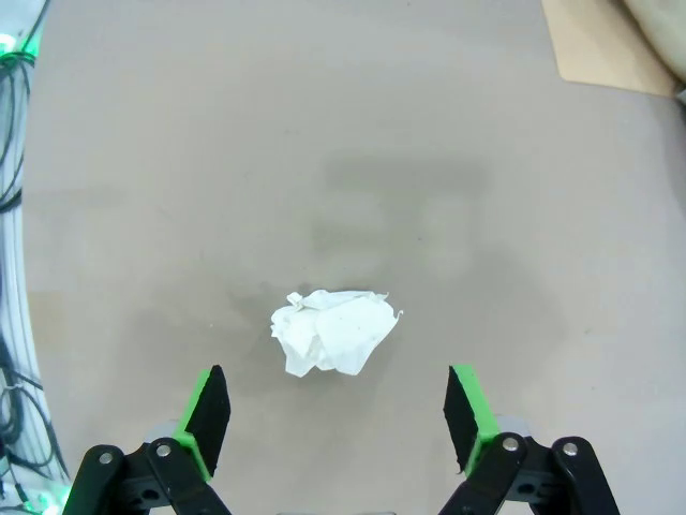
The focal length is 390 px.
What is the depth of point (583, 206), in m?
0.18
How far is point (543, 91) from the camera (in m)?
0.18
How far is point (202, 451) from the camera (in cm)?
10.1
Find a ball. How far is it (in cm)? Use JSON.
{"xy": [331, 332], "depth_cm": 16.8}
